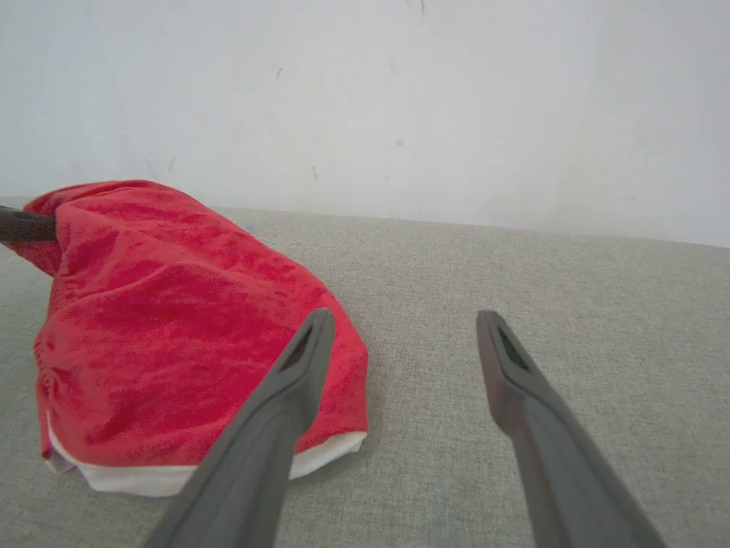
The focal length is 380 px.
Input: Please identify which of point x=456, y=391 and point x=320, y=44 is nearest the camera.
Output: point x=456, y=391
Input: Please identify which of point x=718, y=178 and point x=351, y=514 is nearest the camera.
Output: point x=351, y=514
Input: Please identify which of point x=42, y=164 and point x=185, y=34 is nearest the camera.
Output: point x=185, y=34
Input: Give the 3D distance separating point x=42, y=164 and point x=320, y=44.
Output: approximately 0.546 metres
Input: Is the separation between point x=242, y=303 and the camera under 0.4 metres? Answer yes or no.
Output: yes
